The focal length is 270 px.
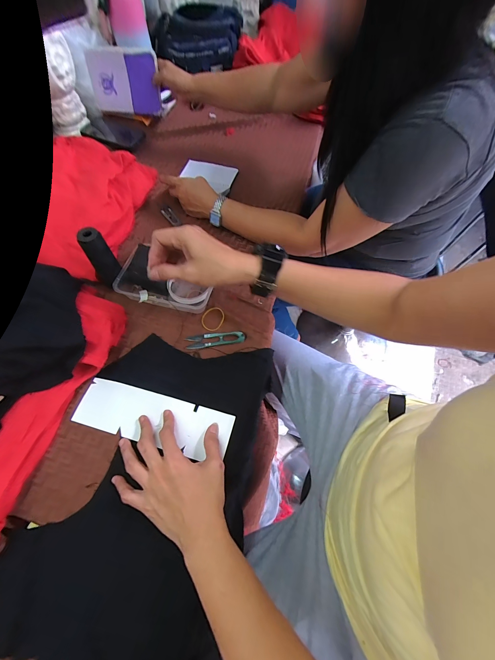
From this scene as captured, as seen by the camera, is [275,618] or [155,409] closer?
[275,618]

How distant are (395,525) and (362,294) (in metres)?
0.253

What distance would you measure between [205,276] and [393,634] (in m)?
0.423

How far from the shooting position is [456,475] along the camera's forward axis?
228mm

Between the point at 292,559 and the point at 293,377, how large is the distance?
0.295 m

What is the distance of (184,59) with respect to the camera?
808 millimetres

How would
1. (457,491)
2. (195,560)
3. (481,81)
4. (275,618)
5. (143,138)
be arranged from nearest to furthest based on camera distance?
(457,491) < (275,618) < (195,560) < (481,81) < (143,138)

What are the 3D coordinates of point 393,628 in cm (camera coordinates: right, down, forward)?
(14.4, 29.5, 27.0)

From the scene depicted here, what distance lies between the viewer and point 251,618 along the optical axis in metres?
0.240

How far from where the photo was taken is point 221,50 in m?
0.831

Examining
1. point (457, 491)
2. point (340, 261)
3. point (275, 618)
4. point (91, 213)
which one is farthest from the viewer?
point (340, 261)

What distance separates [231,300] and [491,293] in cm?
36.1

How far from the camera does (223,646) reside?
0.777ft

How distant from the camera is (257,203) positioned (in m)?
0.667

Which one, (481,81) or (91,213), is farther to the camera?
(91,213)

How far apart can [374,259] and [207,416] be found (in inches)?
19.34

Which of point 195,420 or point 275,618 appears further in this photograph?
point 195,420

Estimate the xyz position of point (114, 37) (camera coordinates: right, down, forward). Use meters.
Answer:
(-0.362, -0.796, 0.745)

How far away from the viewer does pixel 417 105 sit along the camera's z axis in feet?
1.080

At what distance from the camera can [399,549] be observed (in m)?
0.272

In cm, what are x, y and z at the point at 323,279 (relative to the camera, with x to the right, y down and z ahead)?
(9.6, -6.3, 34.6)

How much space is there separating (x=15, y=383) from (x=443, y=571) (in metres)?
0.500

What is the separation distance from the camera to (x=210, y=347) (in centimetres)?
46.4
